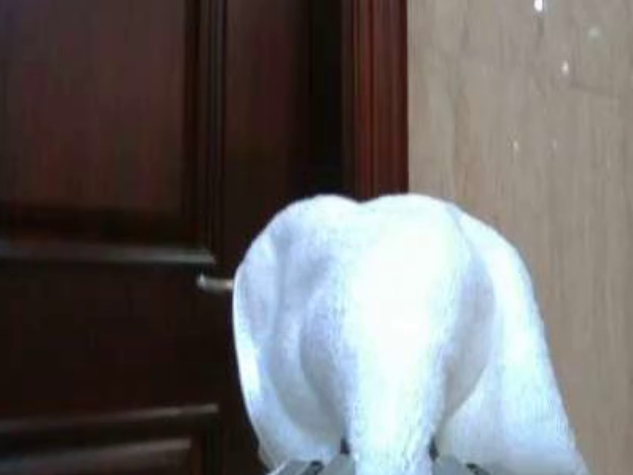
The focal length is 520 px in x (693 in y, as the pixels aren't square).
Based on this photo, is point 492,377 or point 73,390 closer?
point 492,377

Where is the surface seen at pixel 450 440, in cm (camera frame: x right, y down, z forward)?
(5.5, 6.2, 20.4)

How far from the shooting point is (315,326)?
225mm

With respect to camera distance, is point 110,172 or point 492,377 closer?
point 492,377

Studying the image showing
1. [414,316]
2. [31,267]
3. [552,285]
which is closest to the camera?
[414,316]

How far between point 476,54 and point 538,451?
20.73 inches

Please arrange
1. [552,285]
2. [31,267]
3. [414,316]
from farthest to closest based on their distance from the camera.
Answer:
[552,285], [31,267], [414,316]

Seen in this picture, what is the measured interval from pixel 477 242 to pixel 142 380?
46.1 cm

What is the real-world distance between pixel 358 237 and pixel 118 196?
1.428 ft

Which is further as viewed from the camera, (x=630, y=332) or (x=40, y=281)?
(x=630, y=332)

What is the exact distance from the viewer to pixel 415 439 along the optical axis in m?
0.19

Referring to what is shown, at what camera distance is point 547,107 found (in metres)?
0.69

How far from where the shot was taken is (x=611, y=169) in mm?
723

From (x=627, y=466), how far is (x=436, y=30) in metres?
0.53

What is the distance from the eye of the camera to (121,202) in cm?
59.8

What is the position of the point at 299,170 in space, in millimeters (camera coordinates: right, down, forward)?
(-21, -63, 667)

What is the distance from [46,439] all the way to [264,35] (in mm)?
424

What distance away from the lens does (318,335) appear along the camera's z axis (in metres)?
0.22

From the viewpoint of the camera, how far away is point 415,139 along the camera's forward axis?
0.62 metres

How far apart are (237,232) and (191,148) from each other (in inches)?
3.56

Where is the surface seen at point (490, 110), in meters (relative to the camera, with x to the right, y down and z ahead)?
(0.223, -0.122, 0.656)

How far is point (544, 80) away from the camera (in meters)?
0.69

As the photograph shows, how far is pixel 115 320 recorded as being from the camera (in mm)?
586
